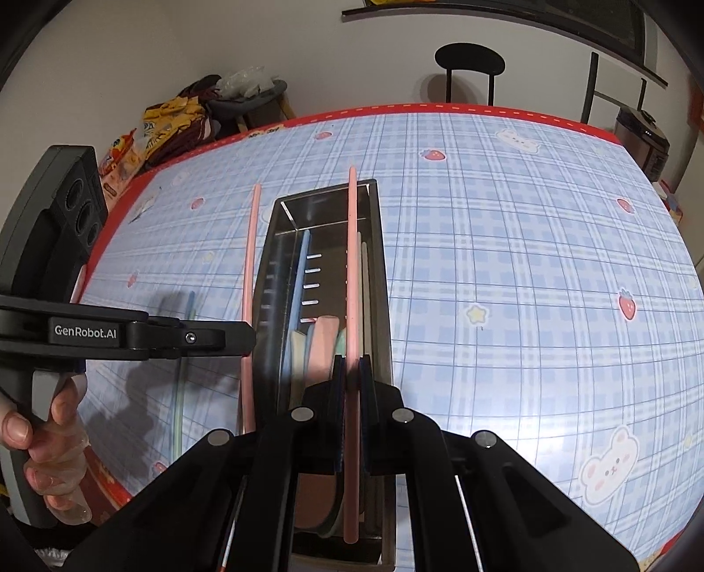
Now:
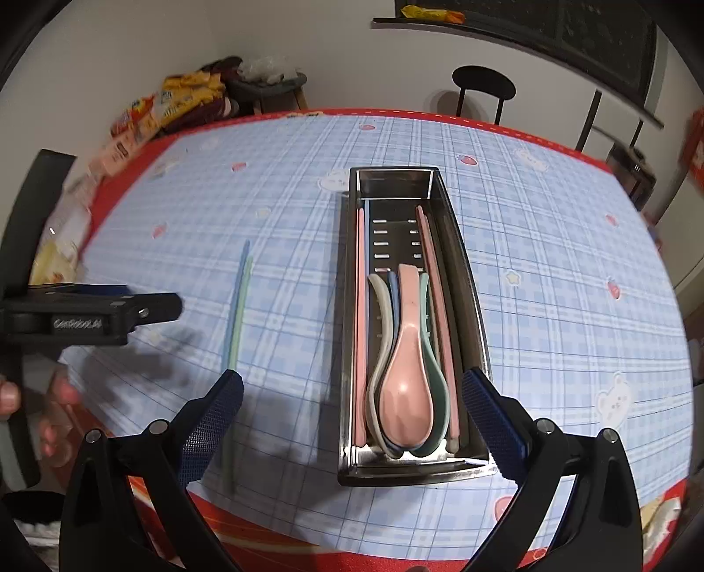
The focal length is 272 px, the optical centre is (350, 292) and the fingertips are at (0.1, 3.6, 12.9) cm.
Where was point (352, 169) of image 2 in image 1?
[278, 200]
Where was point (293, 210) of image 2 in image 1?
[233, 252]
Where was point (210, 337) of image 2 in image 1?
[163, 391]
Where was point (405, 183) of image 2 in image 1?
[342, 203]
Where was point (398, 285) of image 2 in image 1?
[310, 344]
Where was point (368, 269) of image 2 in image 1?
[295, 321]
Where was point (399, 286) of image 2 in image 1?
[311, 345]
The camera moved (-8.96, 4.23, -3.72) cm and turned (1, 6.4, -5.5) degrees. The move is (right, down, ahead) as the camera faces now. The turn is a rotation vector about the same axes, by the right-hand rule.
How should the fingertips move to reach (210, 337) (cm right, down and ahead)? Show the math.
In image 1: (163, 391)
Lens distortion: too large to triangulate
Depth by eye ≈ 22.7 cm
Right of the camera ≈ -13.1 cm
Down from the camera ≈ 4.2 cm
From the fingertips = (right, down, depth) - fingertips = (-13.1, 4.2, 22.7) - (0.1, 3.6, 12.9) = (-13.2, 0.6, 9.8) cm
Between the fingers? no
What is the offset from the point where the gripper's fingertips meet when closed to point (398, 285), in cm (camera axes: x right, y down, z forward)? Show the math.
In image 1: (310, 344)
Lens distortion: small
Corrected for the turn = (310, 344) rotated by (-1, -6.4, 5.5) degrees = (273, 345)
Shift in x = 273 - 398 = -125 px
Pixels from centre = 273 - 350 = -77 px
Depth = (focal length × move right - pixels from centre × move ahead) / shift = (272 × (-8.96) - (-77) × (-3.72)) / (-125) = (-2437.12 - 286.44) / (-125) = -2723.56 / (-125) = 21.8 cm
Right of the camera = (x - centre x) × depth / focal length = (398 - 350) × 21.8 / 272 = 3.8 cm
Down from the camera = (y - centre y) × depth / focal length = (285 - 292) × 21.8 / 272 = -0.6 cm
From the fingertips = (right, down, depth) - fingertips = (3.8, -0.6, 21.8) - (0.1, 3.6, 12.9) = (3.7, -4.2, 8.9) cm
Between the fingers? no
